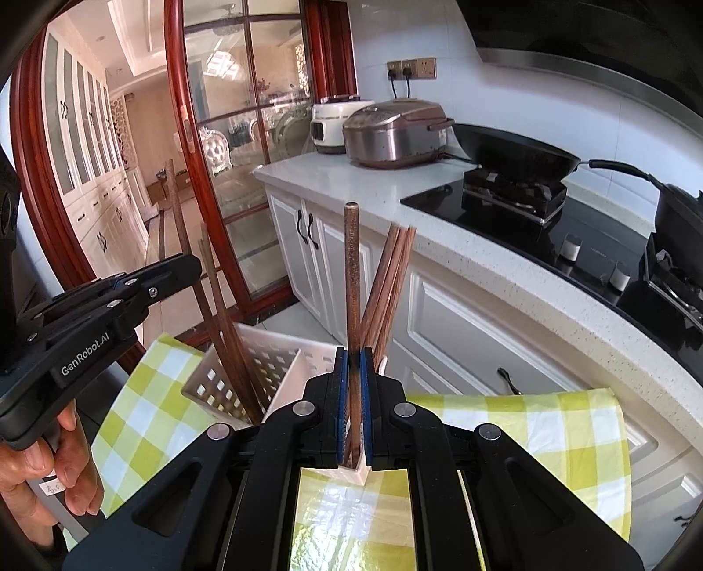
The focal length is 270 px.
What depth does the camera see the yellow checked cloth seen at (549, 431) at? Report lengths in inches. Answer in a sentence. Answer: The distance between the lens and the yellow checked cloth seen at (549, 431) is 9.4 in.
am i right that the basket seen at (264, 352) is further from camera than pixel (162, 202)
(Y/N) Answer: N
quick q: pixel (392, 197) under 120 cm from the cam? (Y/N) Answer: Y
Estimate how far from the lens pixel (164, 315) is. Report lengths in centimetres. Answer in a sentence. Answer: Relative to the camera, pixel (164, 315) sits at a depth of 159.8 cm.
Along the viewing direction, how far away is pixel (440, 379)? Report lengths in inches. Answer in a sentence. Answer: The depth of pixel (440, 379) is 25.1 in.
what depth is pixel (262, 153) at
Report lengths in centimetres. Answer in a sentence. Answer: The range from the camera to pixel (262, 153) is 114.4 cm.
